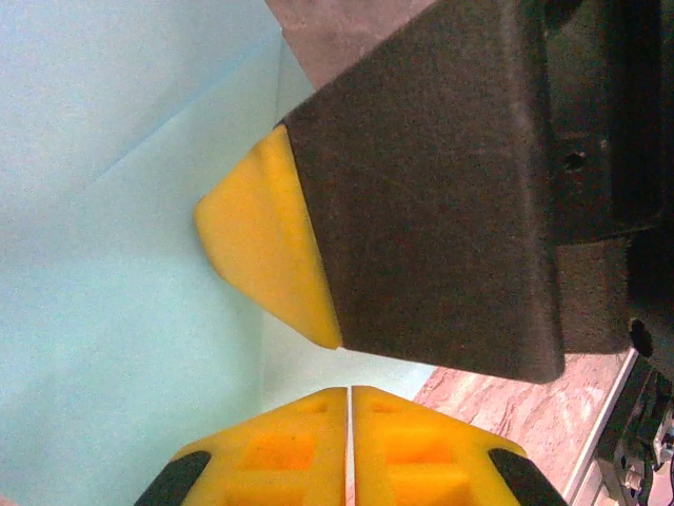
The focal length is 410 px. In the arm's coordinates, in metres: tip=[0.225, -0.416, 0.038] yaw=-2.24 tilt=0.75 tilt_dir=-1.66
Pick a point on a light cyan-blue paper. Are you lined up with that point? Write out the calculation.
Light cyan-blue paper: pixel (137, 100)
Where the gripper would land, going straight down: (299, 381)
Error right in the image ≈ -0.038 m
Error up in the image ≈ 0.066 m
Image right, in the arm's axes = (cos(yaw), sin(yaw)) = (cos(-2.24), sin(-2.24)) = (-0.620, -0.784)
Image up, in the arm's axes = (-sin(yaw), cos(yaw)) = (0.784, -0.620)
Move = error right × image right + error up × image up = -0.038 × (-0.620, -0.784) + 0.066 × (0.784, -0.620) = (0.075, -0.011) m
New position = tip + move = (0.225, -0.416) + (0.075, -0.011) = (0.300, -0.427) m
Length of the move = √(0.075² + (-0.011)²) = 0.076 m
Lined up (within 0.02 m)? 0.076 ≥ 0.02, so no
